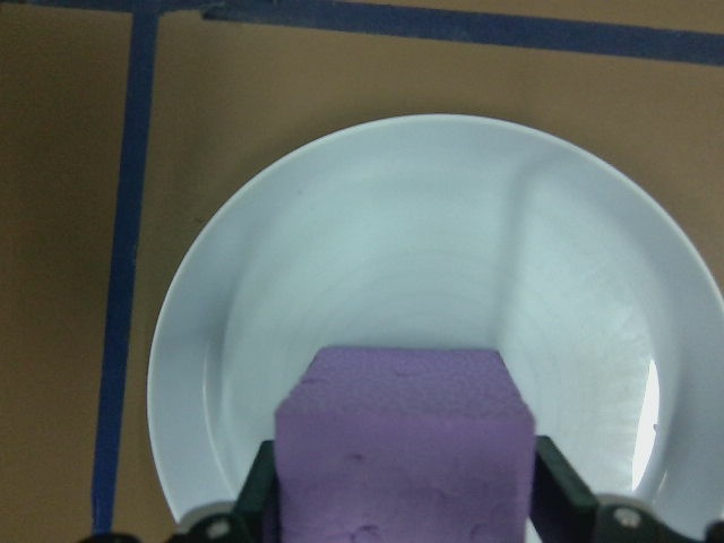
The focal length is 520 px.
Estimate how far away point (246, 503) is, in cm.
11.8
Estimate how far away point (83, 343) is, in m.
0.204
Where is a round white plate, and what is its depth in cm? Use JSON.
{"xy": [430, 227], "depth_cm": 18.0}
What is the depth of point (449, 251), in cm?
18.0
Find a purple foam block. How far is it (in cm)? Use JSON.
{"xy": [401, 441], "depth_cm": 12.7}
